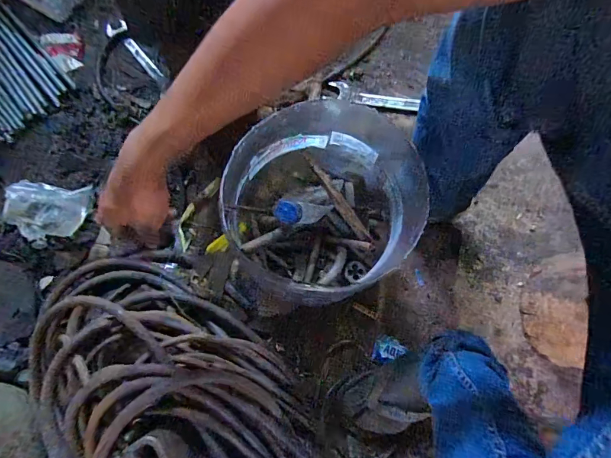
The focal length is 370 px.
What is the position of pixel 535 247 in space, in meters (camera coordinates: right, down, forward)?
(0.434, 0.034, 0.701)

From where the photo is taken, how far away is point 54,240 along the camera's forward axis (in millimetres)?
678

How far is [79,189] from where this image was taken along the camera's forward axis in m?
0.707

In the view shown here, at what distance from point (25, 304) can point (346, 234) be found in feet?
1.928

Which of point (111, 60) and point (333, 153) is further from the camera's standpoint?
point (111, 60)

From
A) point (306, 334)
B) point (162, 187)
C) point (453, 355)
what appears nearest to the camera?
point (162, 187)

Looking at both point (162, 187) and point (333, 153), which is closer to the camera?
point (162, 187)

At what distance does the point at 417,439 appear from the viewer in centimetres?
63.2

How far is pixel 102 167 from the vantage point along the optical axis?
735mm

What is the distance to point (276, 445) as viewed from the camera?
56.8 centimetres

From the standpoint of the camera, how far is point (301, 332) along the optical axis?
0.656 meters

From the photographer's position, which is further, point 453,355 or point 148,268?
point 148,268

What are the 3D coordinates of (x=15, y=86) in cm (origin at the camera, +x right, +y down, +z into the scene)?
(-59.0, -29.1, 75.6)

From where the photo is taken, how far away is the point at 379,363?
25.27 inches

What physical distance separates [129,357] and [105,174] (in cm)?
36.4

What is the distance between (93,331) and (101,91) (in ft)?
1.639

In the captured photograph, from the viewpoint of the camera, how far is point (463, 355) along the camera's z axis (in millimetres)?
512

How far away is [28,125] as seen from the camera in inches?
29.59

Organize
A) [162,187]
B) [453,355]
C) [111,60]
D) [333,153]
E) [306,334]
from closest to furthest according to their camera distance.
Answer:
1. [162,187]
2. [453,355]
3. [333,153]
4. [306,334]
5. [111,60]

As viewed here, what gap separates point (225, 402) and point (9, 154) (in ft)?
2.154

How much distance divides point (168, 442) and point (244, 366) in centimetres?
14.9

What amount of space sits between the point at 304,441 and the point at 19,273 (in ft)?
1.952

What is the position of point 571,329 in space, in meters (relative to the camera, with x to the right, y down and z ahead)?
(0.406, 0.154, 0.568)
